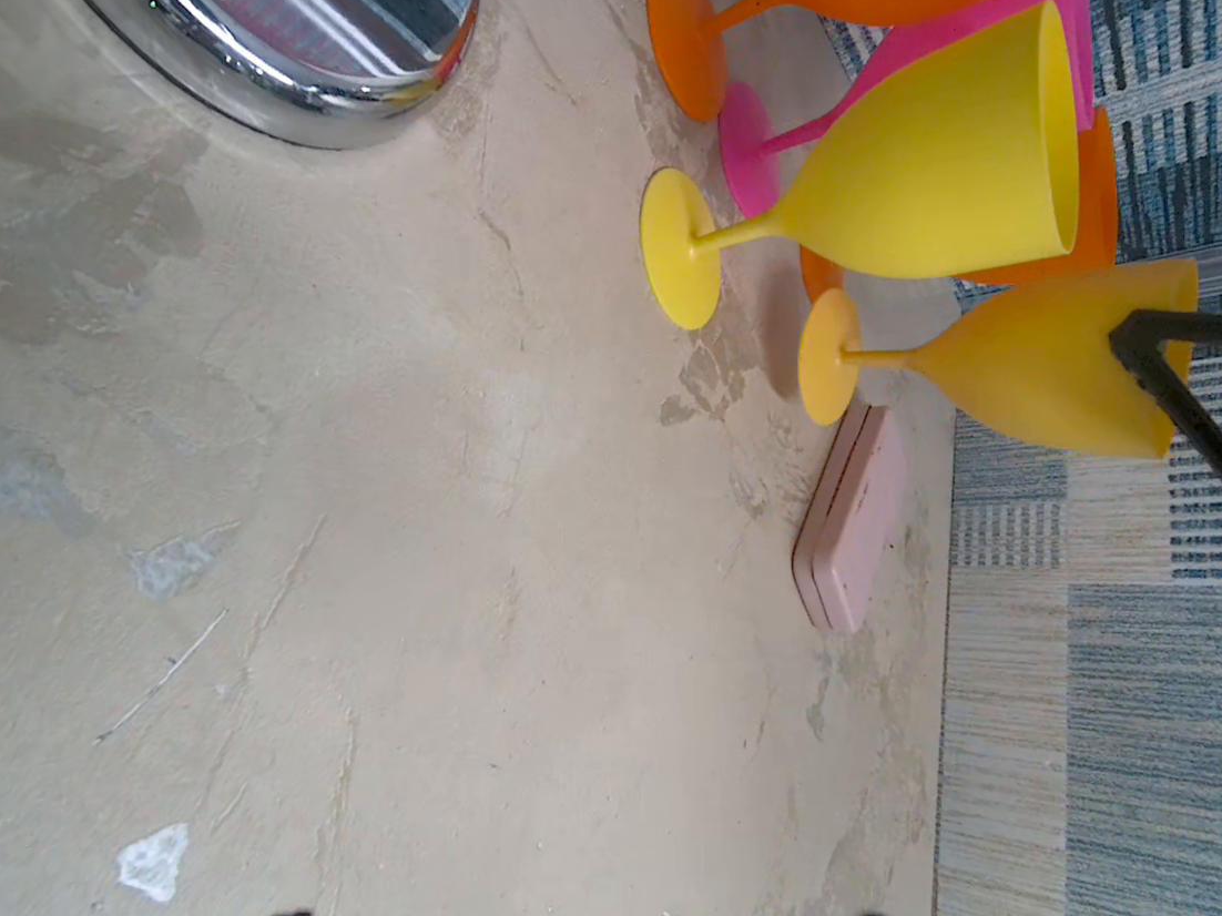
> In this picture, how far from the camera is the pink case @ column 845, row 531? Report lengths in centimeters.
47.4 centimeters.
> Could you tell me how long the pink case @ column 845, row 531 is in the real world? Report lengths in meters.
0.159 meters.
